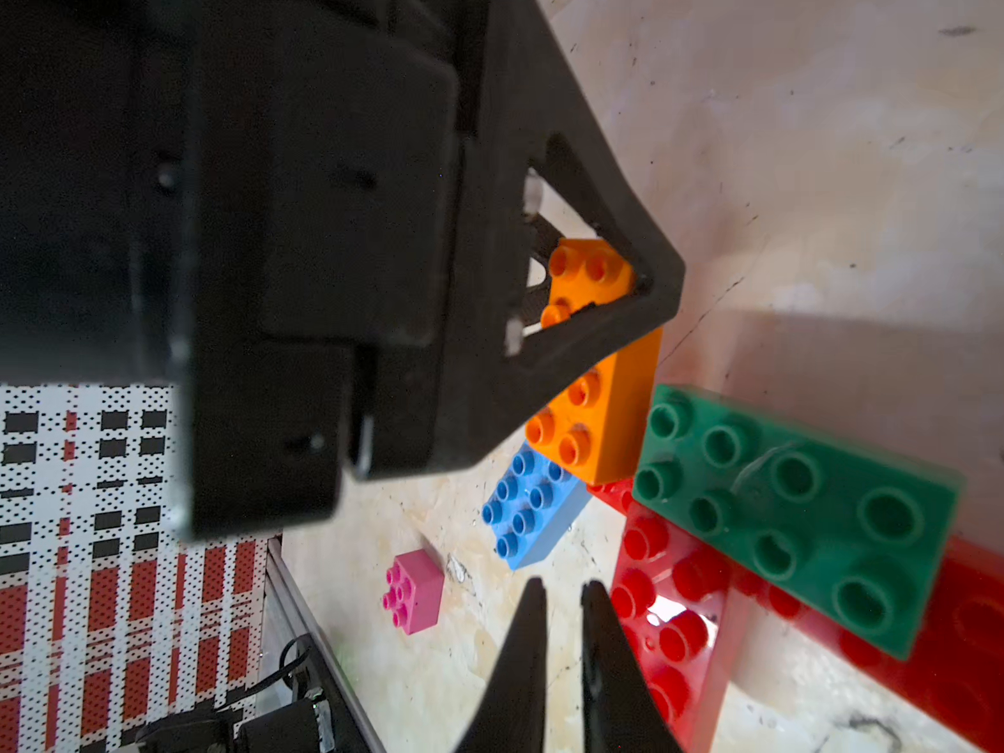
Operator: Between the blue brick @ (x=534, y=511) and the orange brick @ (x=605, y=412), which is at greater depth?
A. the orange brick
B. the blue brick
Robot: B
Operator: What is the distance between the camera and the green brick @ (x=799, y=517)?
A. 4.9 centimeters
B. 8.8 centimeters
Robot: B
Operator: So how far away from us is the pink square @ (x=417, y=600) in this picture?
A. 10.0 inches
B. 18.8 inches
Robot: A
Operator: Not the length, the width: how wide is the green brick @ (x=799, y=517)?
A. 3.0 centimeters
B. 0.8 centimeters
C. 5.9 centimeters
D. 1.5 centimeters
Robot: A
